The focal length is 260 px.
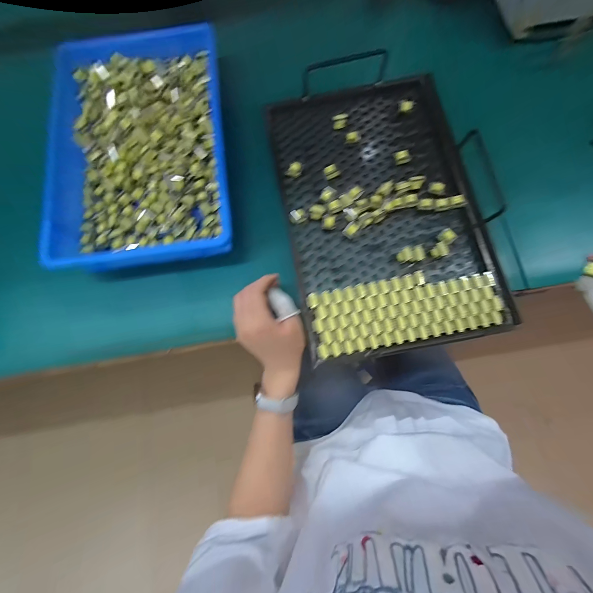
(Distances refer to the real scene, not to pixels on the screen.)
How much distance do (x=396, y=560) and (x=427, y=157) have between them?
0.50 meters

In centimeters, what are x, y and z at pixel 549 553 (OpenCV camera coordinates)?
(20.9, 21.3, 21.6)

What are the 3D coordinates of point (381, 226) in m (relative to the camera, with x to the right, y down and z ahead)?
(0.126, -0.104, 0.390)

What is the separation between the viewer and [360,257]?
38.2 cm

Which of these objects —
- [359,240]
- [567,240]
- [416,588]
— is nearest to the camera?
[416,588]

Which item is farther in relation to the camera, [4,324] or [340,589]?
[4,324]

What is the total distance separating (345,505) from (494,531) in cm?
13.9

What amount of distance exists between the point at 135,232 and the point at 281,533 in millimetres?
439

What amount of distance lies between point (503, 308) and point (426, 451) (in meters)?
0.22

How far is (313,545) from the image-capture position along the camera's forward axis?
0.26 m

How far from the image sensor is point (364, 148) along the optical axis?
1.372ft

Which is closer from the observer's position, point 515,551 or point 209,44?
point 515,551

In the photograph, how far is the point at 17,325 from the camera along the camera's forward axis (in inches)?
26.20

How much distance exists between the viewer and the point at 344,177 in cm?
41.0

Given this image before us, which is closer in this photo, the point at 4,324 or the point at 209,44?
the point at 209,44

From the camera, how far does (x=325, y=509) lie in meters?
0.29

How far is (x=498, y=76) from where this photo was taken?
0.45 m

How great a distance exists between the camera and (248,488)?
32.8cm

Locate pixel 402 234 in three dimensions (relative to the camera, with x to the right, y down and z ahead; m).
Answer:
(0.158, -0.092, 0.389)

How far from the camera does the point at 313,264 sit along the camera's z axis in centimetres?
38.2

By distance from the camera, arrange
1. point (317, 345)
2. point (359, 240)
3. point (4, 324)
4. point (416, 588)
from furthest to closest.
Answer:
point (4, 324), point (359, 240), point (317, 345), point (416, 588)

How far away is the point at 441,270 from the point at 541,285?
231 millimetres

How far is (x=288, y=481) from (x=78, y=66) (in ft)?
2.23
